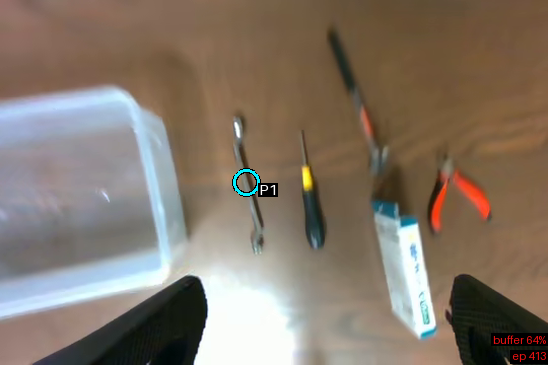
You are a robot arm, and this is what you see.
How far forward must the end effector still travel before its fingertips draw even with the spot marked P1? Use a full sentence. For the fingertips to be even with the spot marked P1, the arm must advance 29.2 cm.
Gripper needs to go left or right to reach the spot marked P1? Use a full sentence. To center on the spot marked P1, the arm must translate left.
